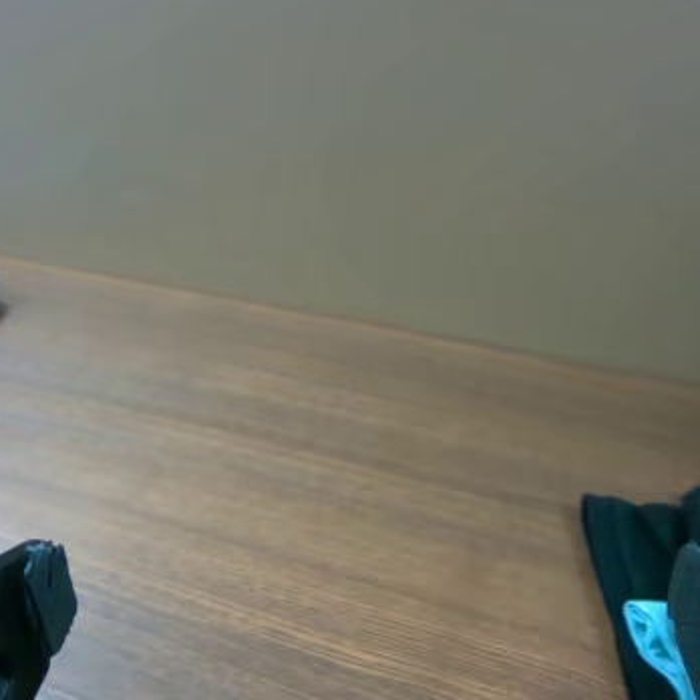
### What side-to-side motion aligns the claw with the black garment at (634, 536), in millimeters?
149 mm right

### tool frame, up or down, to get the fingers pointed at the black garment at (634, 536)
down

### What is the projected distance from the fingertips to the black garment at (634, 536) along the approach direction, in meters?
0.221 m

